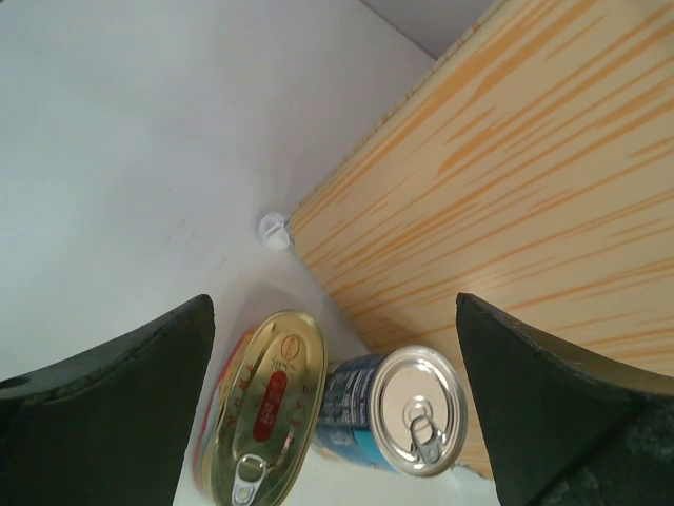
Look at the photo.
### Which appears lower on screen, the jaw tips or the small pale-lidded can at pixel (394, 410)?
the small pale-lidded can at pixel (394, 410)

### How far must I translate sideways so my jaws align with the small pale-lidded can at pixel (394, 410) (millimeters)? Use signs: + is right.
+38

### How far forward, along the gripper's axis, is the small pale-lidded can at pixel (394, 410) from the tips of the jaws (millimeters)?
12

